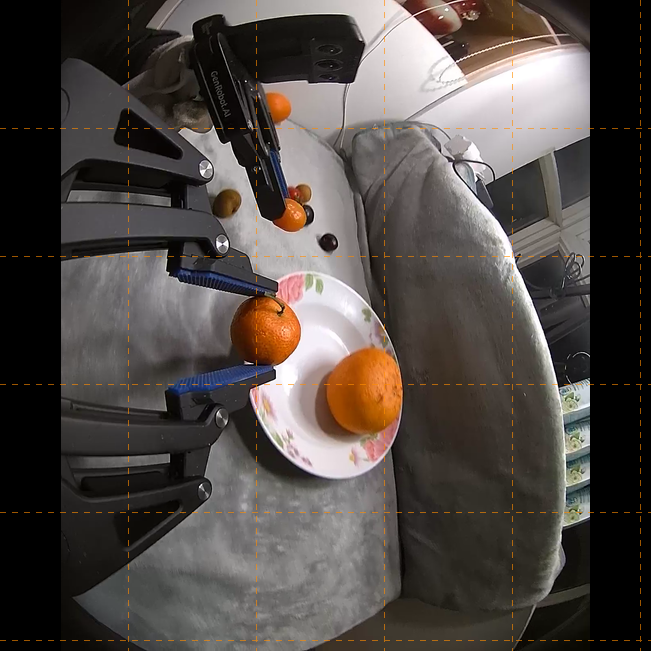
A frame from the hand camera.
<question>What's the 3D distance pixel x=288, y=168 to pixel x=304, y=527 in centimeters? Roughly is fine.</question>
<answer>44 cm.</answer>
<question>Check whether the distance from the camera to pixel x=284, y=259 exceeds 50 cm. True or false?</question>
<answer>False.</answer>
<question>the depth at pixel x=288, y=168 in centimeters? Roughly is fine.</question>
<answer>33 cm.</answer>
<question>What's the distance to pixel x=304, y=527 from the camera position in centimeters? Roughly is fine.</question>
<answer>15 cm.</answer>
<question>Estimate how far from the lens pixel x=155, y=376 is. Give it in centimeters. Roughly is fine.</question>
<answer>13 cm.</answer>
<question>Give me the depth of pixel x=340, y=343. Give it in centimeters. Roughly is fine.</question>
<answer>26 cm.</answer>
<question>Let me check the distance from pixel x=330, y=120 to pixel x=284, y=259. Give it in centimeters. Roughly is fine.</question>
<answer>44 cm.</answer>
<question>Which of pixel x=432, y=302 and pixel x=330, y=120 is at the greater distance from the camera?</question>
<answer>Pixel x=330, y=120.</answer>
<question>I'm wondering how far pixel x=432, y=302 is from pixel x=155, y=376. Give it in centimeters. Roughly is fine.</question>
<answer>27 cm.</answer>
